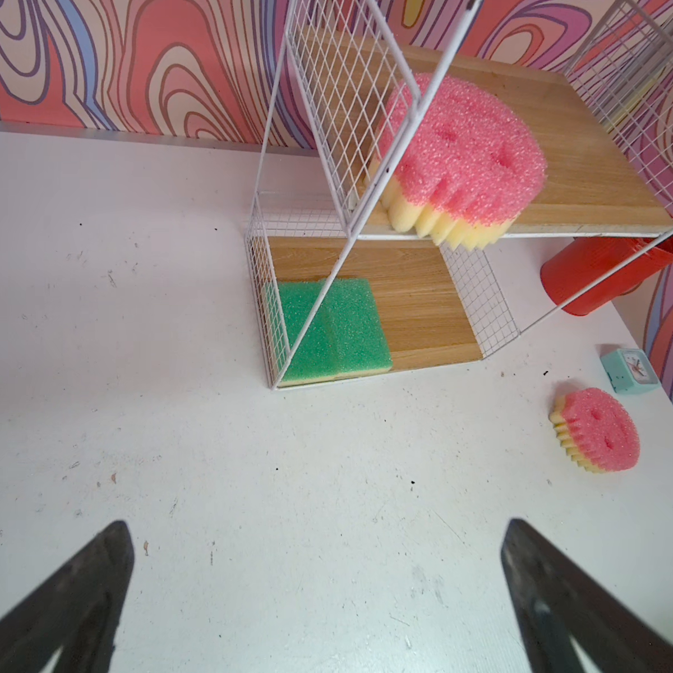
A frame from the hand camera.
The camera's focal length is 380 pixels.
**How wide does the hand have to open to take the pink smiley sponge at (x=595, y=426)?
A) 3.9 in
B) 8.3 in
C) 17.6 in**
A) 3.9 in

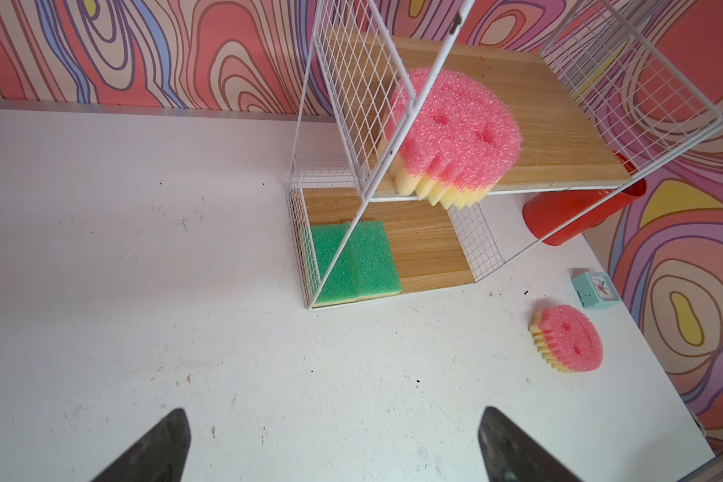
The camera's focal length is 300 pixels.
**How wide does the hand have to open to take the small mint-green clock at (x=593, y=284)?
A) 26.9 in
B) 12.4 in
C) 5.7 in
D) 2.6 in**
D) 2.6 in

